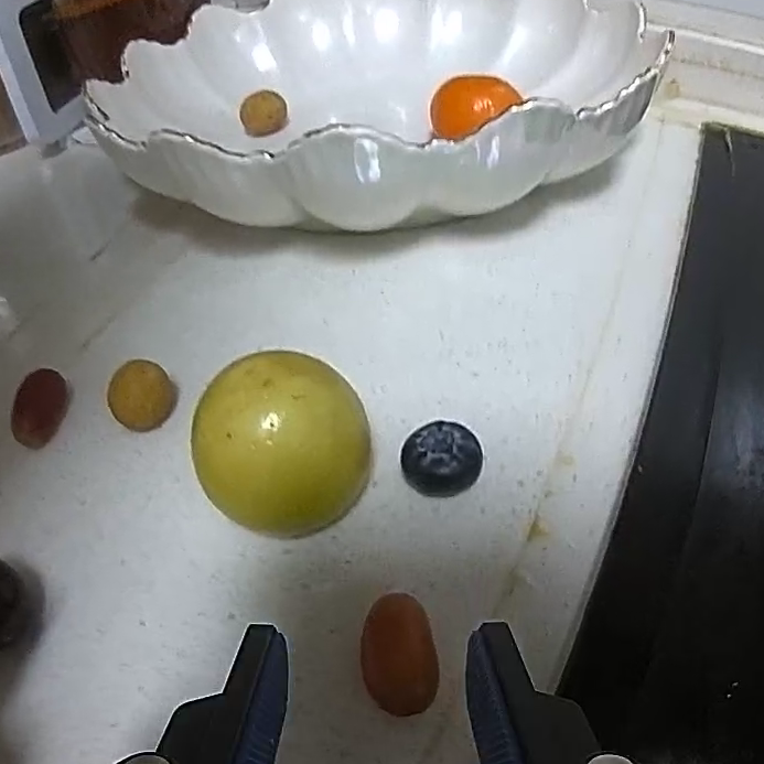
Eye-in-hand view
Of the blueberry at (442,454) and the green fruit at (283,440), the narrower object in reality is the blueberry.
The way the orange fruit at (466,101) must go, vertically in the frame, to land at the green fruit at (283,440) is down.
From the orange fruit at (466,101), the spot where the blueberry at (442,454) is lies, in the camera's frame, 0.9in to the left, 6.3in down and 3.6in back.
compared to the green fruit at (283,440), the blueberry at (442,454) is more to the right in this shot.
